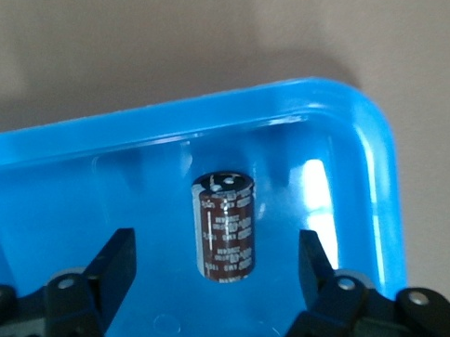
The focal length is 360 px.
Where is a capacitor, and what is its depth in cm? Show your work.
Position in the image: (225, 227)
Edges: (222, 171), (224, 282)
Span in the image = √((224 - 222)² + (282 - 171)²) = 111 px
Physical span ≈ 5.2 cm
Depth = focal length × physical span / span in the image = 360 × 5.2 / 111 = 16.9 cm
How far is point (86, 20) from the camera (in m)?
0.175
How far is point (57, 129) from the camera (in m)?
0.153
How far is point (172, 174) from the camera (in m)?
0.189
